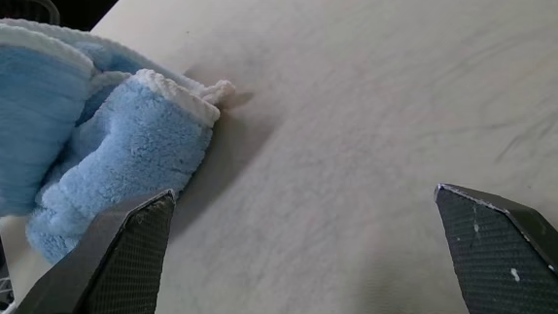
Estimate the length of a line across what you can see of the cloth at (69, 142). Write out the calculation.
Real size: about 11.5 cm
Endpoints: (33, 247), (105, 40)
Apparent size = sqrt((105 - 33)^2 + (247 - 40)^2) = 219 px
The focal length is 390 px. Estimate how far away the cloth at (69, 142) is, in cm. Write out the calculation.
Distance = focal length * real size / apparent size = 390 * 11.5 / 219 = 20.5 cm
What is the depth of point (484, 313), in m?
0.078
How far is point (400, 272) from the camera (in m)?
0.113
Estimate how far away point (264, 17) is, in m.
0.268
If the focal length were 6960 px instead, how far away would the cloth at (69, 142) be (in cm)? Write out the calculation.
Distance = focal length * real size / apparent size = 6960 * 11.5 / 219 = 365.5 cm
